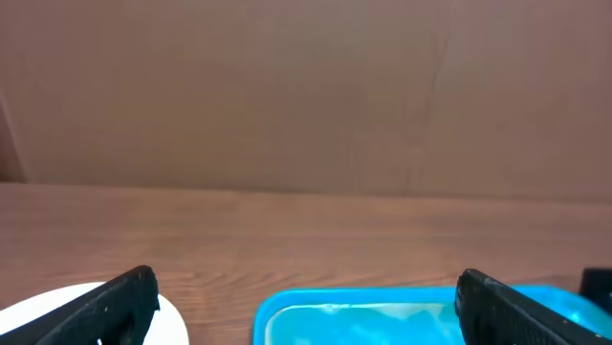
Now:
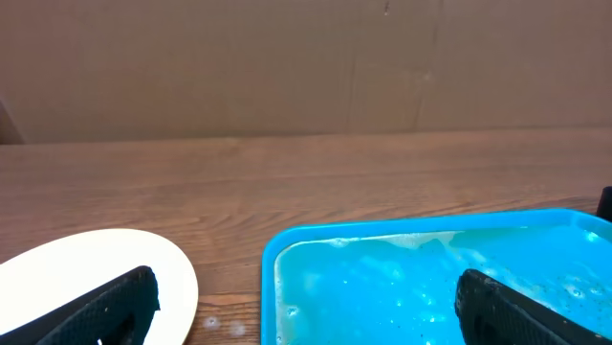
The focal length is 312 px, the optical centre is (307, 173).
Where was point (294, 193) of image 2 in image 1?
[288, 252]
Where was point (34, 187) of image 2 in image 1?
[30, 229]
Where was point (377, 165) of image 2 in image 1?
[369, 229]
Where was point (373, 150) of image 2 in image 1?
[366, 213]
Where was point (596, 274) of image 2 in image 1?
out of view
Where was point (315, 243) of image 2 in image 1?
[306, 308]
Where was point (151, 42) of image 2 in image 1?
[165, 99]
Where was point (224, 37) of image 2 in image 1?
[233, 100]
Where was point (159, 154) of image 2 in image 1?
[158, 203]
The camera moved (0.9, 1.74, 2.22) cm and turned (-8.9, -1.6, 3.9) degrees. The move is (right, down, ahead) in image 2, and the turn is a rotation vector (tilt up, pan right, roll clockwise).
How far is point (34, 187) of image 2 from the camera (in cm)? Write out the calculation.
In image 1: (30, 229)
Lens distortion: small
With the camera's turn undone = (30, 229) rotated by (8.9, 1.6, -3.9) degrees = (53, 197)
Shift in x = 53 - 34 = 19 px
Pixels from centre = 53 - 307 = -254 px
Depth = (focal length * move right - pixels from centre * move ahead) / shift = (312 * 0.9 - (-254) * 2.22) / 19 = (280.8 - (-563.88)) / 19 = 844.68 / 19 = 44.5 cm
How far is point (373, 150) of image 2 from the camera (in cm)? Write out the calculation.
In image 1: (366, 213)
Lens distortion: small
With the camera's turn undone = (366, 213) rotated by (8.9, 1.6, -3.9) degrees = (376, 160)
Shift in y = 160 - 150 = 10 px
Pixels from centre = 160 - 173 = -13 px
Depth = (focal length * move down - pixels from centre * move ahead) / shift = (312 * 1.74 - (-13) * 2.22) / 10 = (542.88 - (-28.86)) / 10 = 571.74 / 10 = 57.2 cm
